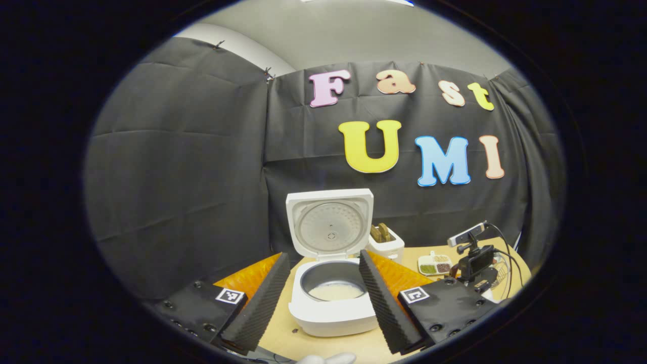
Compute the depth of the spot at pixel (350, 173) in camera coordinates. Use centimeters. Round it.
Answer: approximately 92 cm
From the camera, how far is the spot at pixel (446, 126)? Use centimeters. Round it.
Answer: approximately 71 cm
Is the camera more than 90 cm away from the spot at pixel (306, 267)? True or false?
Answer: false
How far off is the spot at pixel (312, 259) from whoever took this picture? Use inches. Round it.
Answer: approximately 30 in
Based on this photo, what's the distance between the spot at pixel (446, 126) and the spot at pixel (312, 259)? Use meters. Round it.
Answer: approximately 1.17 m
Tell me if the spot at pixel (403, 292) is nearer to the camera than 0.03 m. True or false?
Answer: false
